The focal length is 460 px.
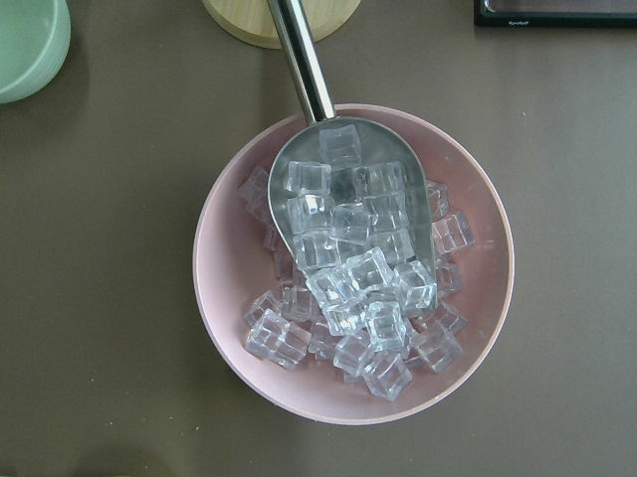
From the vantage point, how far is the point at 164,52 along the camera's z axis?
15.79 inches

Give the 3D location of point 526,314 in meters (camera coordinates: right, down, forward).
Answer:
(0.176, 0.066, 0.389)

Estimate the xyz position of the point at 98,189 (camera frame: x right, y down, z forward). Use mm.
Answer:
(-193, -42, 401)

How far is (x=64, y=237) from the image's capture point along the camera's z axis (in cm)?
40.1

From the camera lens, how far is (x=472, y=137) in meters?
0.393

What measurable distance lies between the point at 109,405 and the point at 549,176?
42.7cm

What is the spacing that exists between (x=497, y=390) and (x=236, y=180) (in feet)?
0.910

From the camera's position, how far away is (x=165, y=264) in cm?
39.8

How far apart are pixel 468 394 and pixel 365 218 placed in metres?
0.194

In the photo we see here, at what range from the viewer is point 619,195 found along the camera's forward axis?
388 mm

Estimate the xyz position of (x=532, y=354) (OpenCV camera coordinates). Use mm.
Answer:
(181, 100, 388)

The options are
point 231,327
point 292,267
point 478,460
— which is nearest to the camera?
point 231,327

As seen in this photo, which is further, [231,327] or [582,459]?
[582,459]

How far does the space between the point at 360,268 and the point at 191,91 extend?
22.5cm

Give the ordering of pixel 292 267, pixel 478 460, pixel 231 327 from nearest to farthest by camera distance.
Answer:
pixel 231 327 → pixel 292 267 → pixel 478 460

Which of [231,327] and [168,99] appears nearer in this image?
[231,327]

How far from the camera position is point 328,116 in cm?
27.6

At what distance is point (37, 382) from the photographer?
40.0cm

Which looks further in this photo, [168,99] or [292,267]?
[168,99]

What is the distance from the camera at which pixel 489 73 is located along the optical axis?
393 mm

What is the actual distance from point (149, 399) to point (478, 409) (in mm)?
281

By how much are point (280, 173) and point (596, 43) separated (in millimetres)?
305

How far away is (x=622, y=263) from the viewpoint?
1.270 feet
